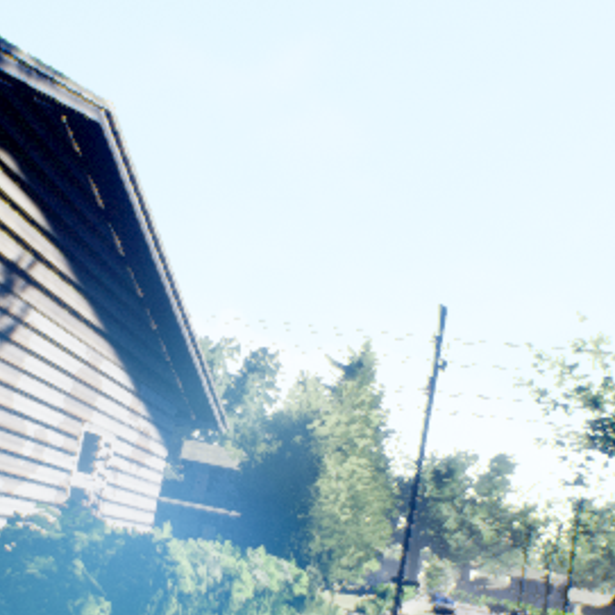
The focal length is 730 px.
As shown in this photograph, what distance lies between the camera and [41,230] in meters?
8.04

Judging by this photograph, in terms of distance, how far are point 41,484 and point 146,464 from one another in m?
3.06

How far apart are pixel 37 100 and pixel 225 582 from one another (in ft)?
21.0

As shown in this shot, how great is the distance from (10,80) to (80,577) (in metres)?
4.82

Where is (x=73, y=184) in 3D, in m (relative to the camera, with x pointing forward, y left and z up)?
(8.66, 2.78, 1.39)

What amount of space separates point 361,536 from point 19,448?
42.4ft

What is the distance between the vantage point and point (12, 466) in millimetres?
7612

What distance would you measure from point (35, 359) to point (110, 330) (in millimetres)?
1805

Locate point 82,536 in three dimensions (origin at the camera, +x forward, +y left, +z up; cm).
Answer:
(619, 207, -209)

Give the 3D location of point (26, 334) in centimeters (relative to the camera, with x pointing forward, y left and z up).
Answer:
(780, 314, -31)

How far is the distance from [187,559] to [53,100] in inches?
204

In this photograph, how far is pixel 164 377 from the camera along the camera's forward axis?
11.7 meters

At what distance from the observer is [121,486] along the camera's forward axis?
10.3 m

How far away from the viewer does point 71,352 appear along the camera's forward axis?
8769 mm

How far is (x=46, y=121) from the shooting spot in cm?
806

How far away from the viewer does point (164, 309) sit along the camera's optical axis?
10.8 metres

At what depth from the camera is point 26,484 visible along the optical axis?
7889 millimetres

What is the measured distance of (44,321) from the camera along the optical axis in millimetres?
8147
